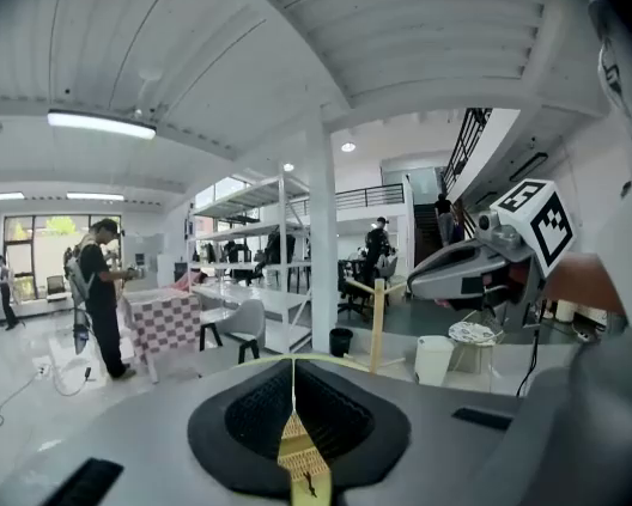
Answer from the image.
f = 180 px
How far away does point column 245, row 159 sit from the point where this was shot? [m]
Its depth is about 2.53 metres.
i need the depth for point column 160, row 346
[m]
About 1.09 metres from the camera.
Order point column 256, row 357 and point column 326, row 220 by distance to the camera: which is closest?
The closer one is point column 256, row 357.
